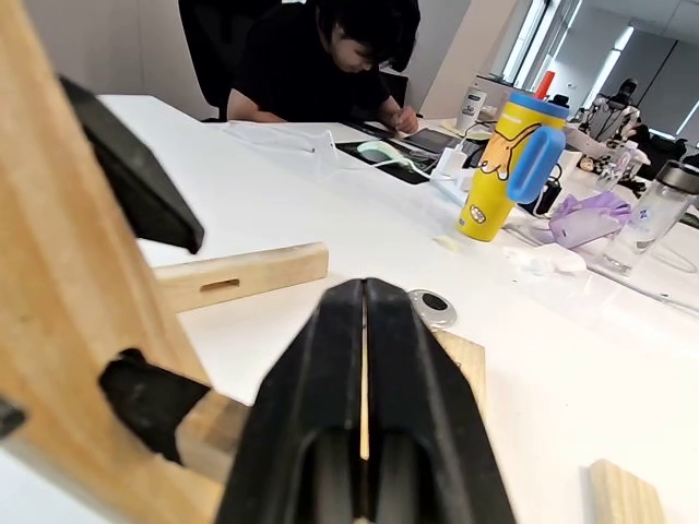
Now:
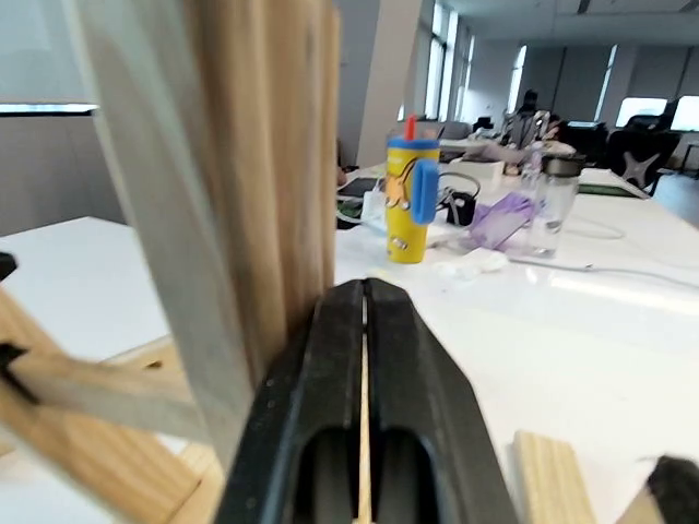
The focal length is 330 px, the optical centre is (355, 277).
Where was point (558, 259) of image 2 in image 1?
[631, 278]
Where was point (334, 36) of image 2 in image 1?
out of view
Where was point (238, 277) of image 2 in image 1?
moved
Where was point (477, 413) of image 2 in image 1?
on the gripper
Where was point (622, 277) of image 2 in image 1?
[696, 316]
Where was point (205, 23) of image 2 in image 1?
out of view
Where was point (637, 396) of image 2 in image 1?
out of view
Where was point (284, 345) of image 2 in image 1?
on the gripper
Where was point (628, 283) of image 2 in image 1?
out of view
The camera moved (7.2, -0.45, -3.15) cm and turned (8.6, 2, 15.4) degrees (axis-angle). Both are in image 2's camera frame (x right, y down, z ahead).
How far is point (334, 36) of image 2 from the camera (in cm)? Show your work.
In image 1: out of view, so can't triangulate
Depth by eye ≈ 8.0 cm
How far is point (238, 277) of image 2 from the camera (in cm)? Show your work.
In image 1: it moved, so can't triangulate
Depth by eye ≈ 6.6 cm
